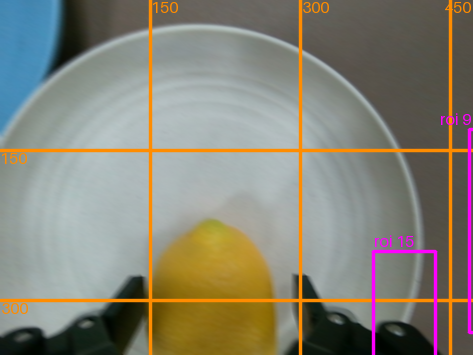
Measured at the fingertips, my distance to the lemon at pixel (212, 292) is 1.7 inches.
